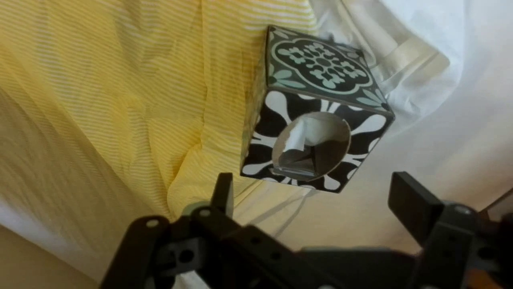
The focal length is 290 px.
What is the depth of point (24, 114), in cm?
73.2
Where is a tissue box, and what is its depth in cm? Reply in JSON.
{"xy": [319, 114], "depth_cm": 24.3}
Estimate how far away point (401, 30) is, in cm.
28.3
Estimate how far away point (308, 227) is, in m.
0.522
